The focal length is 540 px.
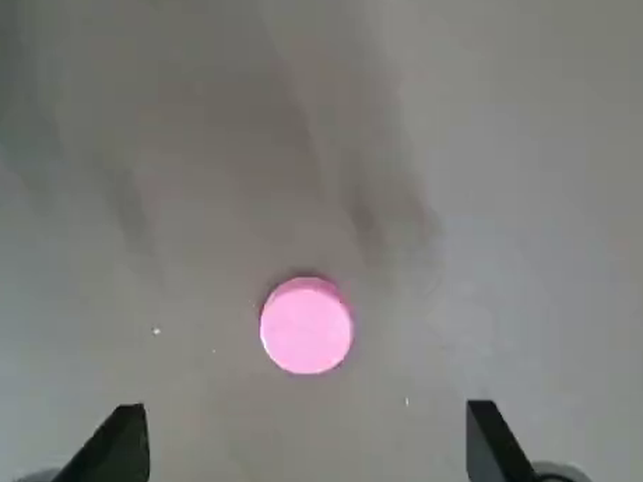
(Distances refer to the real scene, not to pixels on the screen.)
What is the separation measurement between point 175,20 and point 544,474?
19.3 centimetres

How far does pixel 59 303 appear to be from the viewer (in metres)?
0.239

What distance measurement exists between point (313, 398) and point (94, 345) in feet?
0.327

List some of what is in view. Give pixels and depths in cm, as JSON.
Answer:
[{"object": "pink cap", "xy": [306, 327], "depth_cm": 22.6}]

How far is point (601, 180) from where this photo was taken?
21.6 centimetres

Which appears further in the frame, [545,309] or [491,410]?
[545,309]

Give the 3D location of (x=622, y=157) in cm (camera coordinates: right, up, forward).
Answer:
(12.2, 3.4, 21.3)

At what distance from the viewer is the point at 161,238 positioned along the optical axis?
229mm

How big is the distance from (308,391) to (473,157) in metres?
0.125

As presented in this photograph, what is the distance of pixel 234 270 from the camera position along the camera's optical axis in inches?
9.13

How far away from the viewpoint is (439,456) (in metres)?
0.251

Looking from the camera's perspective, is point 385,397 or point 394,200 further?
point 385,397

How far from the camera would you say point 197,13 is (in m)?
0.205

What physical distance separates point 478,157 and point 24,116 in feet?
0.602

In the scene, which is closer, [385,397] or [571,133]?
[571,133]

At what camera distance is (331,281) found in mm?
232

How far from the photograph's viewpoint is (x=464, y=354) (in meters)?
0.238

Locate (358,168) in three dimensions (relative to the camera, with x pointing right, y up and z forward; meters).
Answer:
(0.015, 0.030, 0.219)
